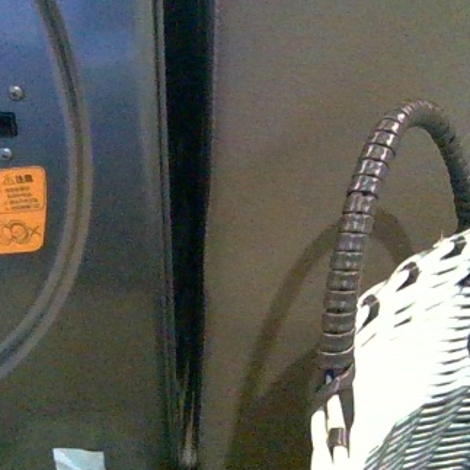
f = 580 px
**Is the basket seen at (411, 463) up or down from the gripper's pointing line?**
Down.

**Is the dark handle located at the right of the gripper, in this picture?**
Yes.

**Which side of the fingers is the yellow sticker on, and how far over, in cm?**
9.8 centimetres to the left.

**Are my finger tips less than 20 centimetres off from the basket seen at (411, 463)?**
No.

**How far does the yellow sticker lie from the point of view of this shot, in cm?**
34.4 centimetres.

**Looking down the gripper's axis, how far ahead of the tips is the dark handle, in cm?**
14.0 centimetres.

